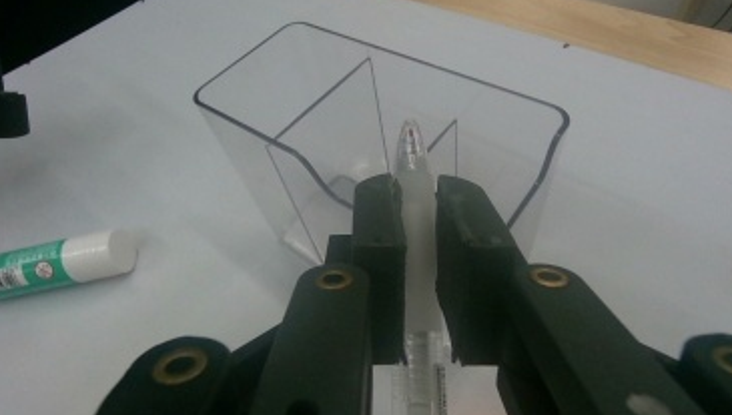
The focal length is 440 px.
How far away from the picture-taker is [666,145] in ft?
0.82

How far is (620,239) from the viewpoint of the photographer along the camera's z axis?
0.22m

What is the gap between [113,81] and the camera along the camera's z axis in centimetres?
38.1

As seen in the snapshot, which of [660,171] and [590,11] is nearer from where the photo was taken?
[660,171]

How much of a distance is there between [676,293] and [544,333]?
0.18 meters

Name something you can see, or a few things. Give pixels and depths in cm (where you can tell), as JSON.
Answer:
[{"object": "thin translucent pen", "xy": [412, 155], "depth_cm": 10.9}, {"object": "clear three-compartment organizer", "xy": [261, 87]}, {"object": "glue stick", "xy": [41, 265], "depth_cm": 23.5}]

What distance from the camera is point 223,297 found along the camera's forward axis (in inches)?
9.15

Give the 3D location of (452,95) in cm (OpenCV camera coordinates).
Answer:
(3.3, -4.2, 16.4)

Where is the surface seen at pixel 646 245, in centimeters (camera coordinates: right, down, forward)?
(14.3, 1.9, 21.4)

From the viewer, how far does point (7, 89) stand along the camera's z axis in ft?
1.30

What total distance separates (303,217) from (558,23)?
1.042ft

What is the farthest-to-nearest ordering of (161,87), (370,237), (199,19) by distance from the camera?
(199,19), (161,87), (370,237)

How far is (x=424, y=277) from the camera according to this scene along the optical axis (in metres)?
0.10

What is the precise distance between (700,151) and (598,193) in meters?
0.07

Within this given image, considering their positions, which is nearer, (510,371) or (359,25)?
(510,371)

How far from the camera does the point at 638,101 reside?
275 mm

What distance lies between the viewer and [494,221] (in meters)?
0.09

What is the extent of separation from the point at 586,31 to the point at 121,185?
1.250ft
